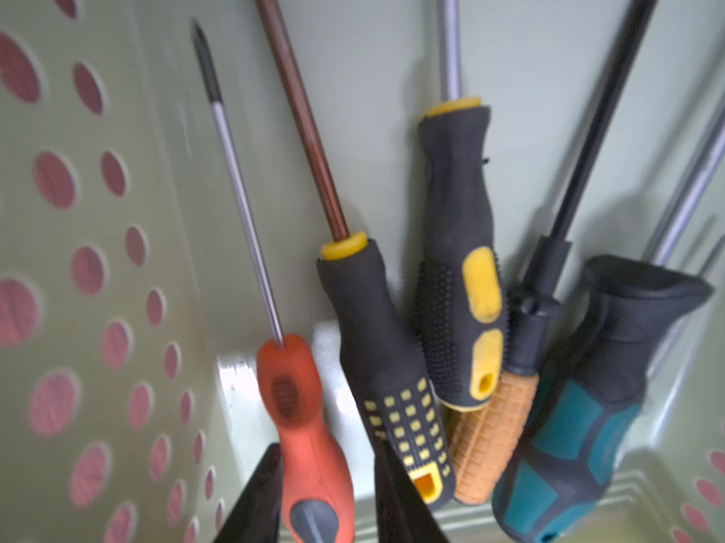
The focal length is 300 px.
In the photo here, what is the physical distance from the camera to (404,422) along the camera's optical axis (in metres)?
0.10

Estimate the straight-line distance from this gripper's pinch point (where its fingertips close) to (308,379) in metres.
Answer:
0.02

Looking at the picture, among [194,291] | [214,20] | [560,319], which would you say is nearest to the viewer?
[214,20]

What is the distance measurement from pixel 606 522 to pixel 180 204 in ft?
0.78

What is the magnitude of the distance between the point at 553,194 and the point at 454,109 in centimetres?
4.7

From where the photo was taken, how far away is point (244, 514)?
0.204 ft

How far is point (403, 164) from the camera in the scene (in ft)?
0.32

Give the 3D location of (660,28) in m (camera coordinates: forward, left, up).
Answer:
(0.097, -0.083, 0.064)

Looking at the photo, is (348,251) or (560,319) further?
(560,319)

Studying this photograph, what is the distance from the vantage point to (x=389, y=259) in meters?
0.11

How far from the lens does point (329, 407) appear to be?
0.400ft

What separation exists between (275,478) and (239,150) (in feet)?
0.28

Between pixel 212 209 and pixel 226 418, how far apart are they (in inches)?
3.00

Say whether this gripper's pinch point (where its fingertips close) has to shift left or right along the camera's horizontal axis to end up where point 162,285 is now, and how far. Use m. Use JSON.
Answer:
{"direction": "left", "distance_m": 0.045}

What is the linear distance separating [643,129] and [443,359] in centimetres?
9.2

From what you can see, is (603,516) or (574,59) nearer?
(574,59)

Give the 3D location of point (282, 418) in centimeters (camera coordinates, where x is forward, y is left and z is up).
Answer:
(9.7, 2.7, -4.5)

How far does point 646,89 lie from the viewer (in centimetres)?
10.2

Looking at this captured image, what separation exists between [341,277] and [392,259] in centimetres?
2.4

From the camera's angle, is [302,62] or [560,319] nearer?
[302,62]

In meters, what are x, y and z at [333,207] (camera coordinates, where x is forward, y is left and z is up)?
(0.091, 0.009, 0.018)

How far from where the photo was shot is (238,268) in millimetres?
98

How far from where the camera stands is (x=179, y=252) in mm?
89

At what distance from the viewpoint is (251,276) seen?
0.326 ft

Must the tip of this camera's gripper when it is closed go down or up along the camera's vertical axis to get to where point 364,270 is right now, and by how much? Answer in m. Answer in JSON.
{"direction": "up", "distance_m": 0.053}

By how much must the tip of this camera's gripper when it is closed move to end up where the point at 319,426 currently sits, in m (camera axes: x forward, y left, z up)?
(0.010, 0.005, 0.003)

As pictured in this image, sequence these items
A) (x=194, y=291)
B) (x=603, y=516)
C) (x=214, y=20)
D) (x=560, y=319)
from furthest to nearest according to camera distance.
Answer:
(x=603, y=516) > (x=560, y=319) > (x=194, y=291) > (x=214, y=20)
